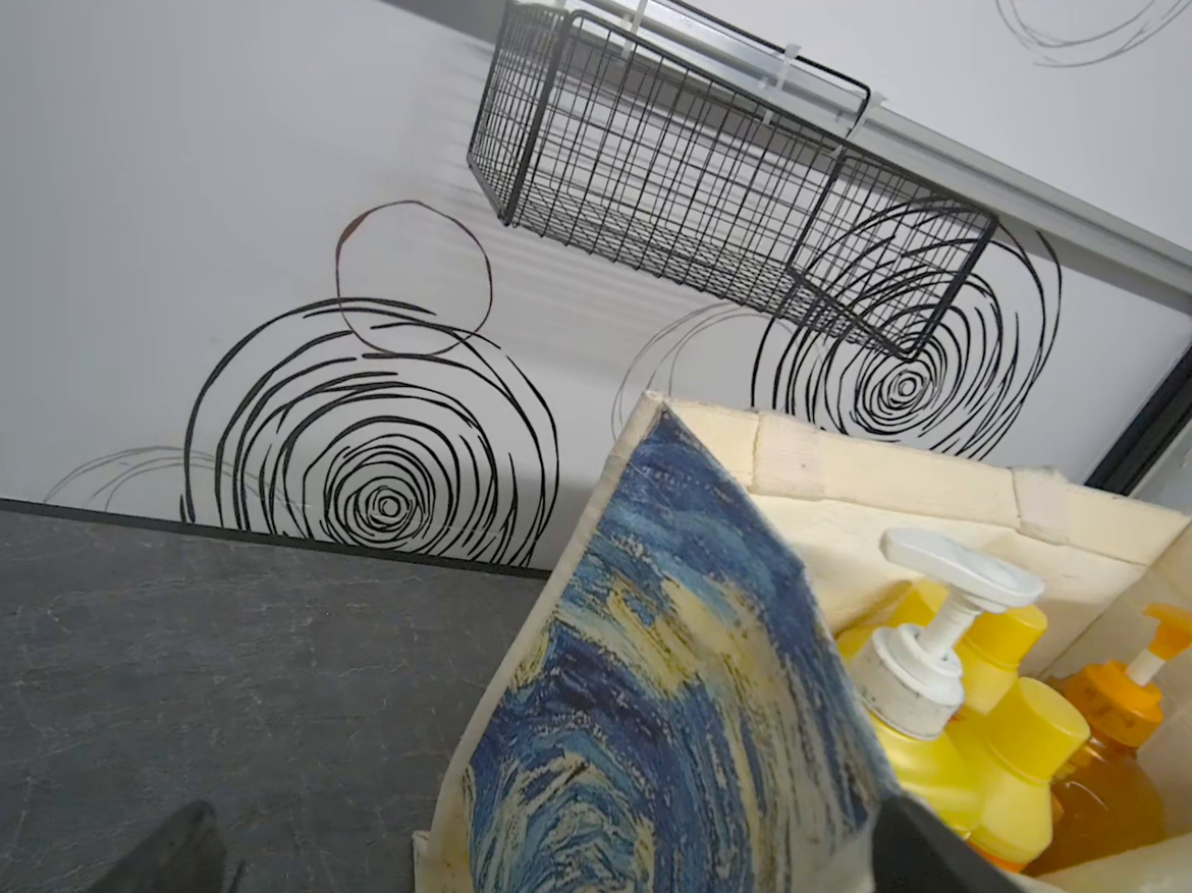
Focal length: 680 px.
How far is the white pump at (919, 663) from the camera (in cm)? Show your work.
Actual span ≈ 6.6 cm
Edge pixels: (893, 727), (969, 548)
Span in pixels = √((969 − 893)² + (727 − 548)²) = 194 px
Distance = focal length × actual span ÷ span in pixels = 680 × 6.6 ÷ 194 = 23.1 cm
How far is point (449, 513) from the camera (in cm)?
62.2
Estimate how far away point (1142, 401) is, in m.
0.73
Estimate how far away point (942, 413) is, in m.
0.69
